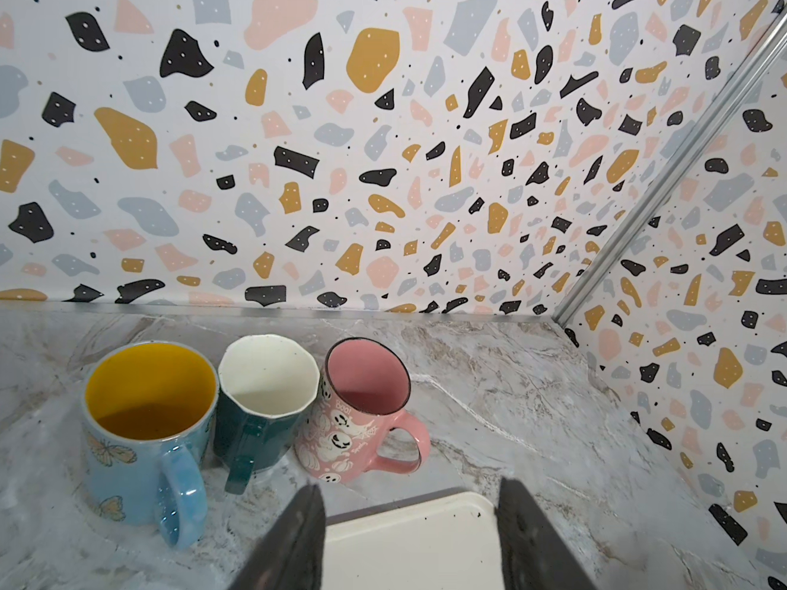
To place the blue butterfly mug seen at (127, 461) at the pink mug seen at (344, 440), the robot would have to move it horizontally to the right in the image.
Measured against the dark teal mug seen at (255, 434), the blue butterfly mug seen at (127, 461) falls to the left in the image.
